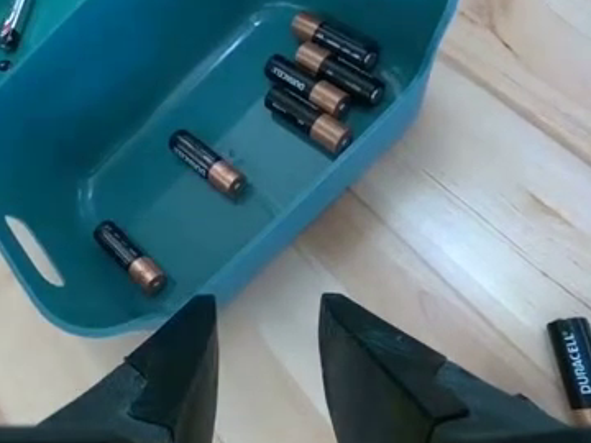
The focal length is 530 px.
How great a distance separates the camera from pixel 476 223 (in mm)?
245

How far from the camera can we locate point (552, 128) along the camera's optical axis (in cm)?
25.2

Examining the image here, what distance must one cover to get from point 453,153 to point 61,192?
20.3cm

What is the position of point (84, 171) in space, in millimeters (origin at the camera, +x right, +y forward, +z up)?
(-121, 291, 29)

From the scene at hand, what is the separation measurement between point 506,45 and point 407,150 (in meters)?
0.069

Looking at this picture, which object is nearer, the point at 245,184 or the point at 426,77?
the point at 426,77

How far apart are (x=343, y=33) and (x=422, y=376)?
236mm

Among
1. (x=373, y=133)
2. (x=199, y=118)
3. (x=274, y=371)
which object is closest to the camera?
(x=373, y=133)

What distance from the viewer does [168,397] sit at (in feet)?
0.207

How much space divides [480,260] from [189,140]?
15.1cm

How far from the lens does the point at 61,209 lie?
276 millimetres

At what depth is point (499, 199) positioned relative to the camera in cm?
24.7

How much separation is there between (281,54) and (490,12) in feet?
0.341

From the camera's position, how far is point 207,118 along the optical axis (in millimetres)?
292

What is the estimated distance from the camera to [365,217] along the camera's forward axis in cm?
25.8

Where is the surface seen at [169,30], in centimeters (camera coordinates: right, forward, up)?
(-6.7, 27.8, 10.2)

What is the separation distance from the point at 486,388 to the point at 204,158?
0.220 metres

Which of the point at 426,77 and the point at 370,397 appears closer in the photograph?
the point at 370,397

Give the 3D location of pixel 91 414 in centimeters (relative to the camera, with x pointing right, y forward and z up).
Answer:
(-2.3, 5.8, -2.2)

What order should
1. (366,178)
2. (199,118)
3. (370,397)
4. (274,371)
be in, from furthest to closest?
(199,118), (366,178), (274,371), (370,397)

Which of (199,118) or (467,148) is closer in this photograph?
(467,148)

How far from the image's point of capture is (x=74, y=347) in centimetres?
27.0

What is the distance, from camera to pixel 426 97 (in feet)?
0.890
